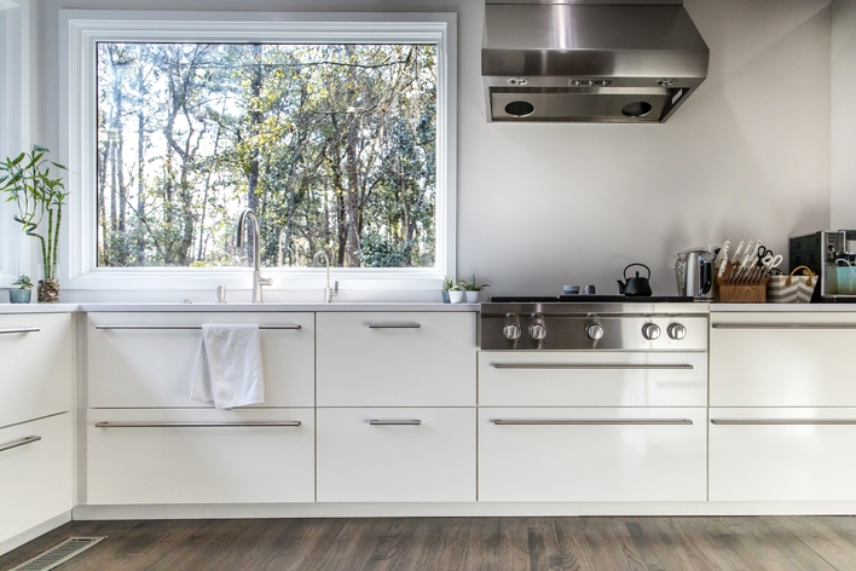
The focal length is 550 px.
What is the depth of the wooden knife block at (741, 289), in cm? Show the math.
Edge pixels: (716, 291), (766, 290)
Actual span ≈ 21.6 cm
Span in the image = sqrt((766 - 716)^2 + (291 - 290)^2) = 50 px
Depth = focal length * actual span / span in the image = 550 * 21.6 / 50 = 237.6 cm
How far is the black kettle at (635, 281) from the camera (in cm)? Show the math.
Edge pixels: (616, 280), (649, 280)
Actual span ≈ 14.2 cm
Span in the image = 649 - 616 = 33 px
Depth = focal length * actual span / span in the image = 550 * 14.2 / 33 = 236.7 cm
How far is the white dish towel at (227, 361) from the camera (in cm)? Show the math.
Edge pixels: (227, 324), (227, 409)
Actual span ≈ 32.3 cm
Span in the image = 409 - 324 = 85 px
Depth = focal length * actual span / span in the image = 550 * 32.3 / 85 = 209.0 cm
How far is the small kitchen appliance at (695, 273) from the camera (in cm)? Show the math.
Edge pixels: (695, 248), (695, 298)
Actual span ≈ 21.7 cm
Span in the image = 298 - 248 = 50 px
Depth = focal length * actual span / span in the image = 550 * 21.7 / 50 = 238.7 cm
